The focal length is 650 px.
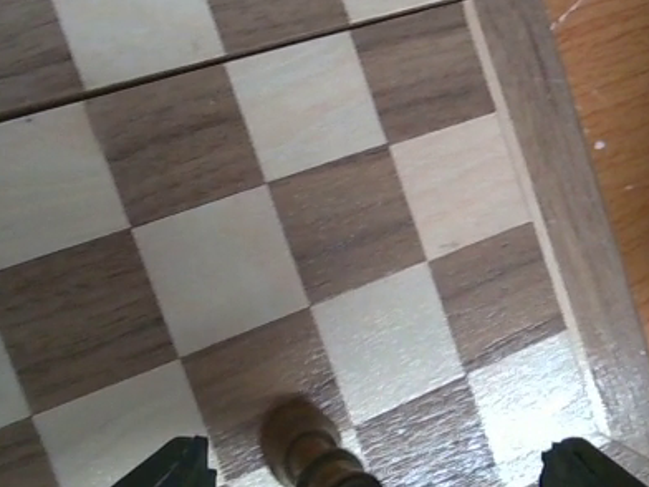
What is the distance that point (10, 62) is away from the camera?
136mm

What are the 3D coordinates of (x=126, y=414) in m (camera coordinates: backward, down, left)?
(-0.139, 0.036, 0.041)

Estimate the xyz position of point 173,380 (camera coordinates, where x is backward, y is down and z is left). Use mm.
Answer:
(-141, 29, 32)

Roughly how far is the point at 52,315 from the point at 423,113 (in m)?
0.10

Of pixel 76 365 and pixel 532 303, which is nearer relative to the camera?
pixel 76 365

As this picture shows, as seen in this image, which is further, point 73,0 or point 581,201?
point 581,201

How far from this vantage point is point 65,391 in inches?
5.37

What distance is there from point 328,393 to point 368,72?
0.08m

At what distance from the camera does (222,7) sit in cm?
14.7

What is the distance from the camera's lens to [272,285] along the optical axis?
0.15m

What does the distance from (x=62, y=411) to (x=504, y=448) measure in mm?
103

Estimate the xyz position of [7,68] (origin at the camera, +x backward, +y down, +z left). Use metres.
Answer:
(-0.136, -0.036, 0.064)

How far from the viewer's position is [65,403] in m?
0.14

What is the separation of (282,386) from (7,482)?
0.06 meters

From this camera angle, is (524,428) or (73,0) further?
(524,428)

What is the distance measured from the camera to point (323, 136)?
5.94 inches

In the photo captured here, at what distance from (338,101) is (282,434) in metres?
0.08

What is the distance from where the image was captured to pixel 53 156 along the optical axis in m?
0.14

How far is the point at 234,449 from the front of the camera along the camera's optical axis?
144 millimetres

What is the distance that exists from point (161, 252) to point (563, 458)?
0.299 feet

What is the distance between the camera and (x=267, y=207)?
0.15 m
